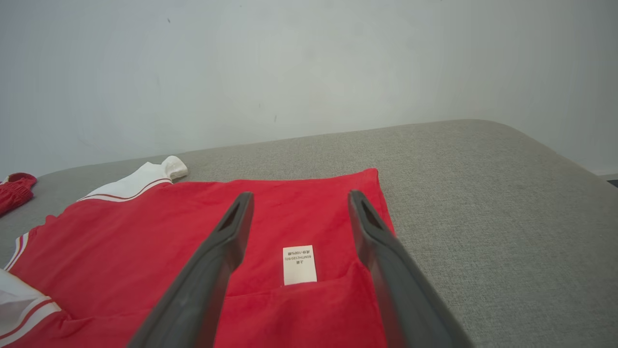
**Question:** hey which is further back, the label at (300, 266) or the spot at pixel (103, 191)
Use a full sentence.
**Answer:** Of the label at (300, 266) and the spot at pixel (103, 191), the one with the larger depth is the spot at pixel (103, 191).

**Question:** What depth does the camera see the spot at pixel (488, 335) at? Use a full sentence.
**Answer:** Looking through the camera, the spot at pixel (488, 335) is about 14.2cm away.

**Question:** What's the spatial distance between the label at (300, 266) and the shirt at (168, 226)? Use a full sentence.
**Answer:** Measured point to point, the label at (300, 266) and the shirt at (168, 226) are 16.2cm apart.

**Question:** Which one is closer to the lens, the spot at pixel (478, 149) or the spot at pixel (72, 259), in this image? Use a full sentence.
**Answer:** Comparing the spot at pixel (478, 149) and the spot at pixel (72, 259), the smaller distance from the camera belongs to the spot at pixel (72, 259).

**Question:** The shirt at (168, 226) or the spot at pixel (357, 152), farther from camera? Use a full sentence.
**Answer:** In this photo, of the shirt at (168, 226) and the spot at pixel (357, 152), the more distant one is the spot at pixel (357, 152).

**Question:** Depth check: is the spot at pixel (537, 249) in front of the spot at pixel (505, 174) from the camera's point of view?
**Answer:** Yes.

